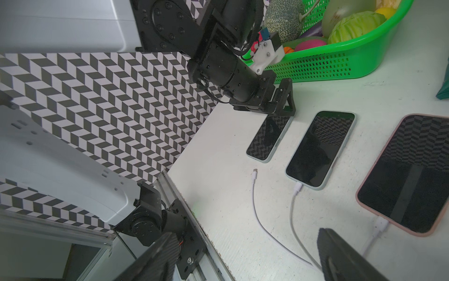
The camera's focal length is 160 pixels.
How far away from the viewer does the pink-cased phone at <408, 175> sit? ~8 inches.
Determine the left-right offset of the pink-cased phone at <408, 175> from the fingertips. Right by 9 inches.
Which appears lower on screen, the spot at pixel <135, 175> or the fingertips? The fingertips.
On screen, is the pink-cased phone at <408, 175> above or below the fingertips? Above.
